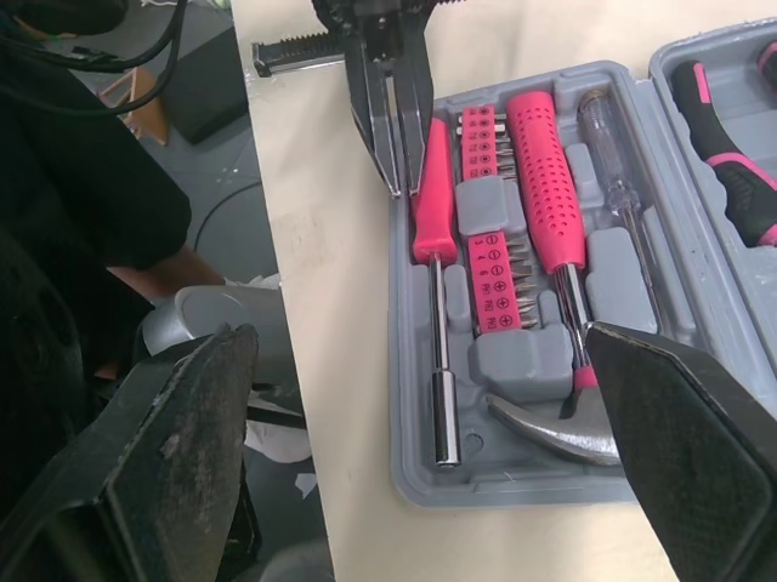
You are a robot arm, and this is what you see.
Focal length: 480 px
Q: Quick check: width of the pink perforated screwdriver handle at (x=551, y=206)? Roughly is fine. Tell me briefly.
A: About 2 cm, judging by the image.
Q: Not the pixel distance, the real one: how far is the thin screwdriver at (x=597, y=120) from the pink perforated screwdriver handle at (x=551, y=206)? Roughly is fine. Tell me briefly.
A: ~6 cm
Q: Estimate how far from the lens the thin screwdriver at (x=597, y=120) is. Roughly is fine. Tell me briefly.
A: It's about 22 cm away.
